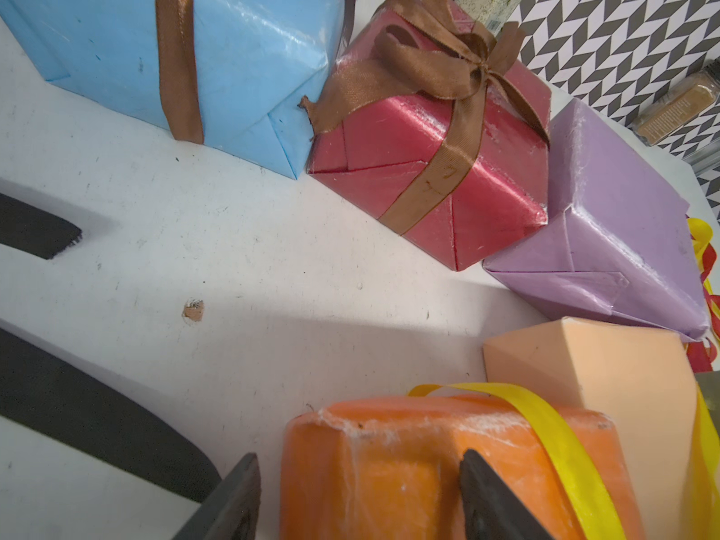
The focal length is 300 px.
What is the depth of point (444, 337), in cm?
21.0
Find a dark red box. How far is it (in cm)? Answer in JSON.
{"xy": [370, 156], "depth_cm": 17.4}
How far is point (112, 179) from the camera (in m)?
0.159
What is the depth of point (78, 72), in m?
0.152
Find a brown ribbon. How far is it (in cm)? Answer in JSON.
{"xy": [175, 21], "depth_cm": 12.4}
